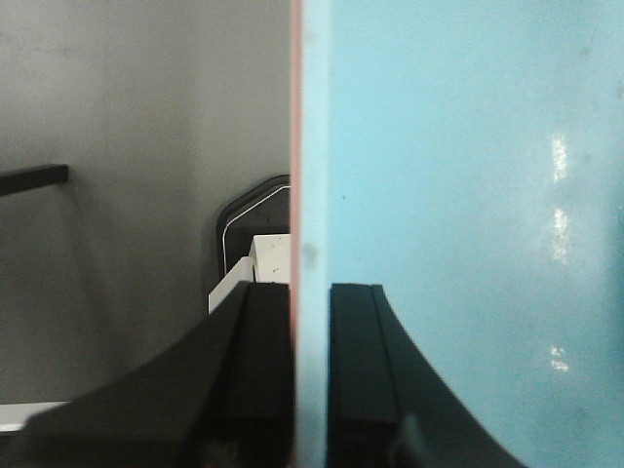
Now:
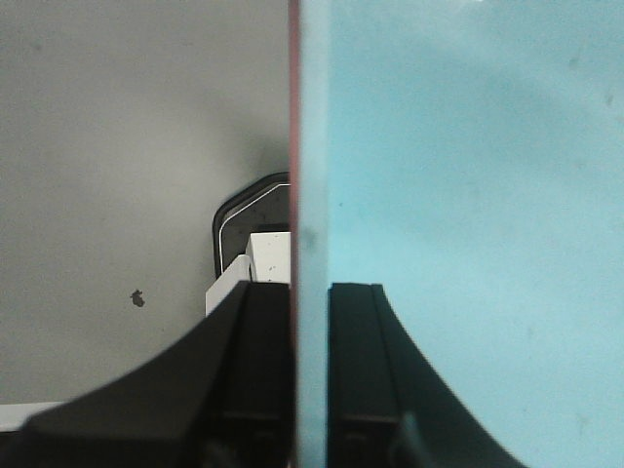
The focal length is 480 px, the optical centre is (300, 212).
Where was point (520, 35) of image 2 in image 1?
[478, 39]
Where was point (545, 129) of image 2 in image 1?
[502, 120]
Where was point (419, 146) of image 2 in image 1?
[392, 136]
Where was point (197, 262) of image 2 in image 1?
[200, 263]
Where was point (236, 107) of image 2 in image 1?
[238, 112]
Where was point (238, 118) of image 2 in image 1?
[240, 123]
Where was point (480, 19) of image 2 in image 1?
[443, 25]
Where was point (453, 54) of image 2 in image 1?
[421, 56]
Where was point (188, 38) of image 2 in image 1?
[192, 46]
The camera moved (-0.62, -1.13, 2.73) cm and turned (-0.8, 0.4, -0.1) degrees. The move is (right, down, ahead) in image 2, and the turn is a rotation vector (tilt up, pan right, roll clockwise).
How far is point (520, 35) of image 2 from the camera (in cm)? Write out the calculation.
In image 1: (478, 39)
Lens distortion: small
Corrected for the turn = (478, 39) rotated by (0.8, -0.4, 0.1) degrees = (475, 32)
Disparity in x = 475 - 520 = -45 px
Pixels from centre = 475 - 300 = 175 px
Depth = (focal length * move right - pixels from centre * move ahead) / disparity = (480 * (-0.62) - 175 * 2.73) / (-45) = (-297.6 - 477.75) / (-45) = -775.35 / (-45) = 17.2 cm
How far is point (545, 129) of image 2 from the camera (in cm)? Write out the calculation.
In image 1: (502, 120)
Lens distortion: small
Corrected for the turn = (502, 120) rotated by (0.8, -0.4, 0.1) degrees = (499, 114)
Disparity in x = 499 - 545 = -46 px
Pixels from centre = 499 - 300 = 199 px
Depth = (focal length * move right - pixels from centre * move ahead) / disparity = (480 * (-0.62) - 199 * 2.73) / (-46) = (-297.6 - 543.27) / (-46) = -840.87 / (-46) = 18.3 cm
